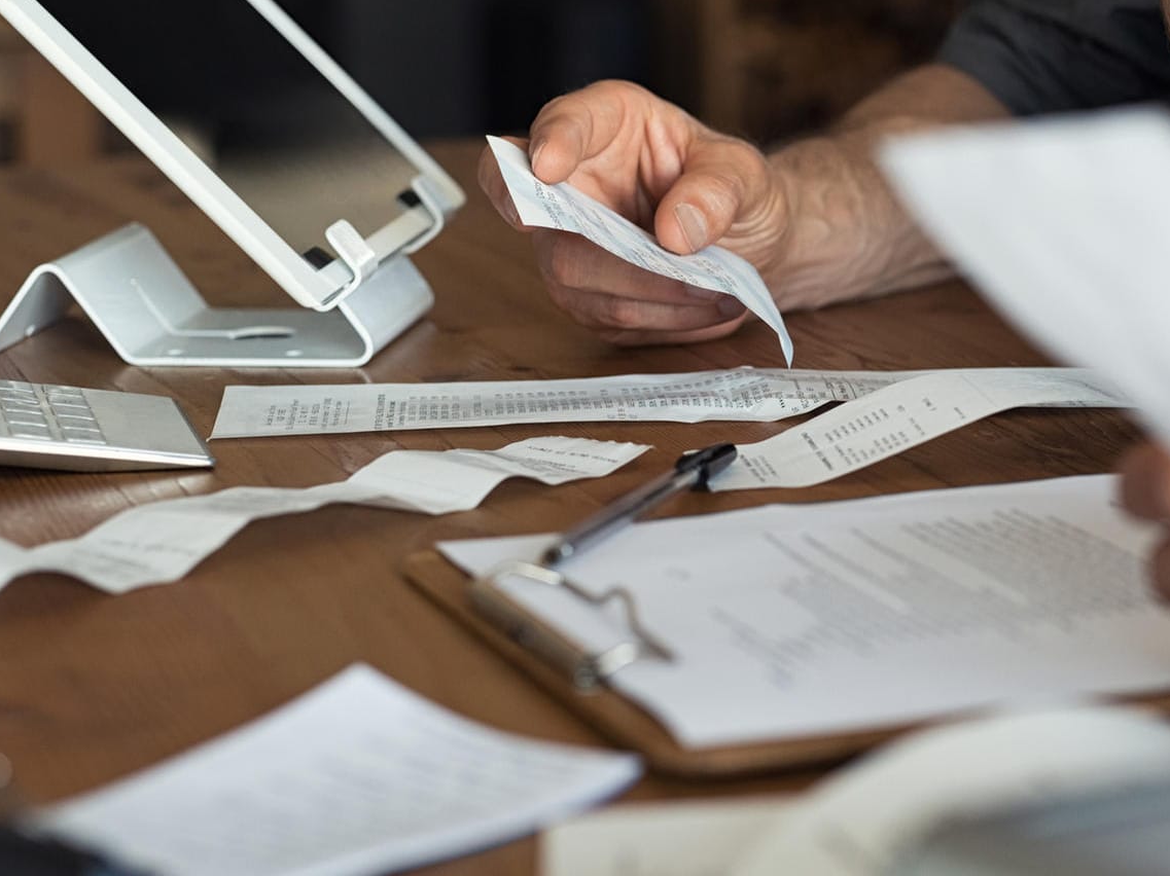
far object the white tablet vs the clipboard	The white tablet.
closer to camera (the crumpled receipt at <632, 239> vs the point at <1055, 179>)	The point at <1055, 179>.
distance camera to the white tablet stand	121.3 cm.
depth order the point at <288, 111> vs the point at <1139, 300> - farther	The point at <288, 111>.
